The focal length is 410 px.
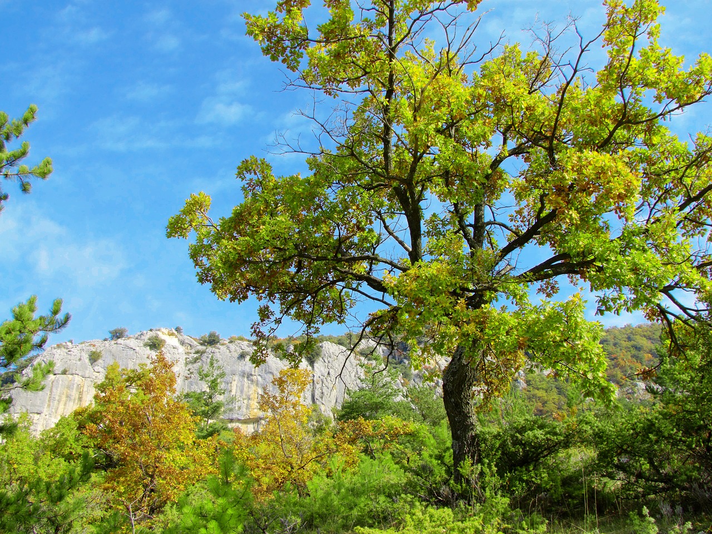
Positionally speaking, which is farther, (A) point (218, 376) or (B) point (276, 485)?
(A) point (218, 376)

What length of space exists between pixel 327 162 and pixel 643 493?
7.72 m

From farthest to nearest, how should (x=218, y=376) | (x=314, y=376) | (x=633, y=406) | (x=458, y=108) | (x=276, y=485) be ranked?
(x=314, y=376), (x=218, y=376), (x=276, y=485), (x=633, y=406), (x=458, y=108)

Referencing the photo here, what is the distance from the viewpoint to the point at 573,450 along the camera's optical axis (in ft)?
27.5

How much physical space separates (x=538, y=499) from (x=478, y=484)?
91.6 inches

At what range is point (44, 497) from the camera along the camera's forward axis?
796 cm

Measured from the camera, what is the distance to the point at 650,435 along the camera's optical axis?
270 inches

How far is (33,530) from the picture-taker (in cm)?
776

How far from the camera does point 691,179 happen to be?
7035 mm

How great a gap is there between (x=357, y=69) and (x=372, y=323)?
4842 mm

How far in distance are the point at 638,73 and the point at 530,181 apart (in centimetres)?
221

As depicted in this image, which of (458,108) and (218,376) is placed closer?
(458,108)

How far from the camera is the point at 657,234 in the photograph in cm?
577

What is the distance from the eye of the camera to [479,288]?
21.4ft

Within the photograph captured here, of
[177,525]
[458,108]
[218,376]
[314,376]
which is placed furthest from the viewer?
[314,376]

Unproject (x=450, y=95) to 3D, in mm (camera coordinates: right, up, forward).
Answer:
(1460, 2657, 6324)

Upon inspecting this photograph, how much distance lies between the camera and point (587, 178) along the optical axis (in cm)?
548

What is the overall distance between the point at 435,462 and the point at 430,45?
324 inches

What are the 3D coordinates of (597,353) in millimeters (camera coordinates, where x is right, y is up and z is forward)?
(3094, -1107, 5230)

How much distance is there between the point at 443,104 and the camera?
6453mm

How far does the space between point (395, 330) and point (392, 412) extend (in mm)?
21110

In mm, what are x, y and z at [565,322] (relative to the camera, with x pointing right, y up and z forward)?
(2757, -727, 5363)

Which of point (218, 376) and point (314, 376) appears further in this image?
point (314, 376)
